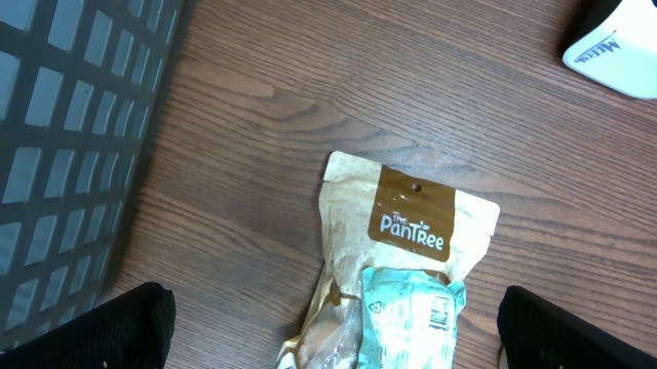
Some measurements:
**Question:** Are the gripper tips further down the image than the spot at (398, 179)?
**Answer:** yes

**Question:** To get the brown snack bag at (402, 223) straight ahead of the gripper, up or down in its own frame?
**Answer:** down

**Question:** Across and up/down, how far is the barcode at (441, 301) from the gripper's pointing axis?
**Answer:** 81 mm right and 108 mm down

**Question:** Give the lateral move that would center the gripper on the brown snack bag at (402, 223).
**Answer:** 57 mm right

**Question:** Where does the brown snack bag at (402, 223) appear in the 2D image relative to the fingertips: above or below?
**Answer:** above

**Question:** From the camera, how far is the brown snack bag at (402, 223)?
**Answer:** 259 mm

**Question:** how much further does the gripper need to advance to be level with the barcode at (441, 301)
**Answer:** 107 mm

